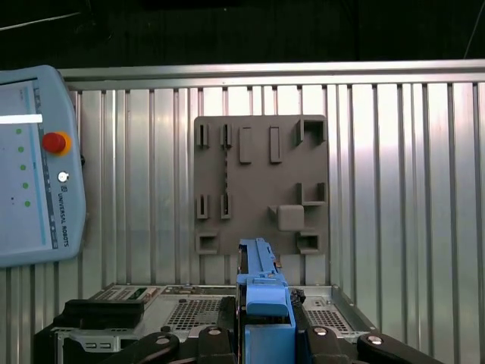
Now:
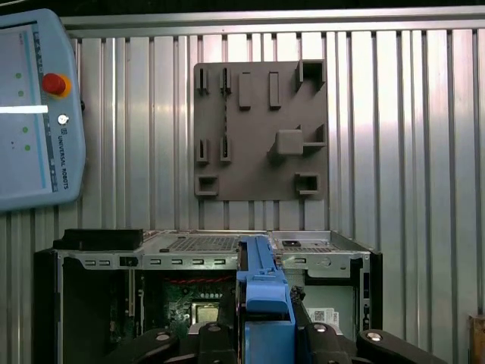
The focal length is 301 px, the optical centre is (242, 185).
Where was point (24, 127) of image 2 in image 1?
[24, 183]
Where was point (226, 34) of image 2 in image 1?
[226, 86]
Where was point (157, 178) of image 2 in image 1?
[157, 232]
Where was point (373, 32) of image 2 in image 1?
[374, 84]
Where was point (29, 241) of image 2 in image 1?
[29, 294]
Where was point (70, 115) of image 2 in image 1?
[70, 172]
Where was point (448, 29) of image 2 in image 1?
[448, 83]
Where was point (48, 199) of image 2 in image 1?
[48, 256]
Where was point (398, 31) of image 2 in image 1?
[398, 84]
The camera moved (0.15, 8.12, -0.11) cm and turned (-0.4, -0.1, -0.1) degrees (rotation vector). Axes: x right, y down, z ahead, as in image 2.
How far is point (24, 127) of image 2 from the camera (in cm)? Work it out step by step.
In image 1: (24, 183)
Lens distortion: small
Corrected for the turn = (24, 183) rotated by (0.4, 0.1, 0.1) degrees = (25, 181)
Disparity in y = 181 − 127 = 54 px
Pixels from centre = 181 − 185 = -4 px
Depth = (focal length × move down − pixels from centre × move ahead) ÷ disparity = (301 × 8.12 − (-4) × (-0.11)) ÷ 54 = (2444.12 − 0.44) ÷ 54 = 2443.68 ÷ 54 = 45.3 cm
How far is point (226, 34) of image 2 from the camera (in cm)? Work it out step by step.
In image 1: (226, 86)
Lens distortion: small
Corrected for the turn = (226, 86) rotated by (0.4, 0.1, 0.1) degrees = (227, 84)
Disparity in y = 84 − 34 = 50 px
Pixels from centre = 84 − 185 = -101 px
Depth = (focal length × move down − pixels from centre × move ahead) ÷ disparity = (301 × 8.12 − (-101) × (-0.11)) ÷ 50 = (2444.12 − 11.11) ÷ 50 = 2433.01 ÷ 50 = 48.7 cm
